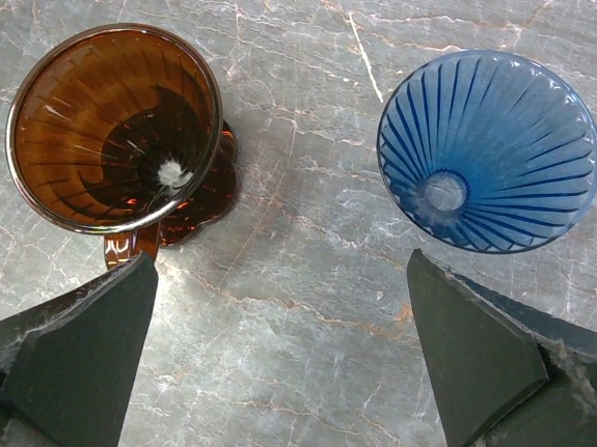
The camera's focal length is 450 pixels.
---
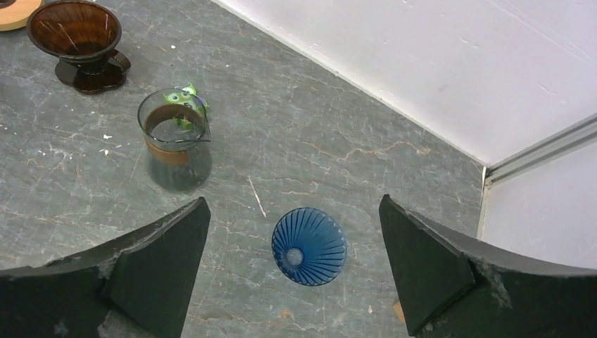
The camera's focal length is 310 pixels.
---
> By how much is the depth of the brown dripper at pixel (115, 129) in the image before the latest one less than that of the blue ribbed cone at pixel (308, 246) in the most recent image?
6.4 inches
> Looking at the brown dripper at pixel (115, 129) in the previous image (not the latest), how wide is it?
4.1 inches
